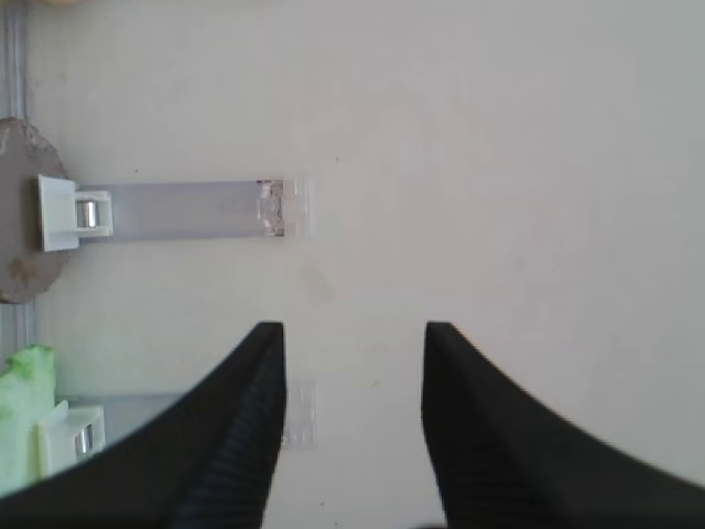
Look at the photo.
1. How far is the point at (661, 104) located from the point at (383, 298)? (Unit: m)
0.209 m
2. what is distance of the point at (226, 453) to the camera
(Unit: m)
0.070 m
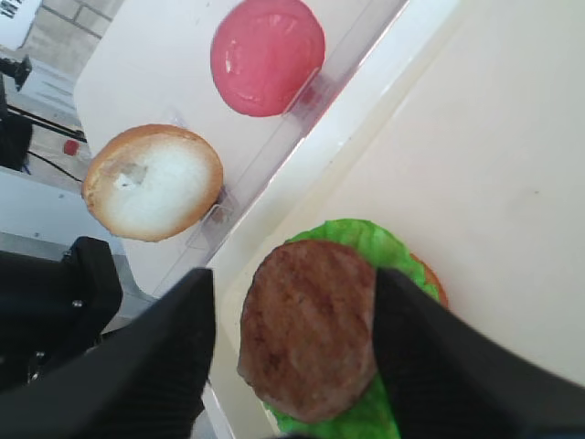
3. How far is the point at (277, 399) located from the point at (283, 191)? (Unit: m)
0.134 m
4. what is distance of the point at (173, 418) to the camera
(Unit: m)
0.085 m
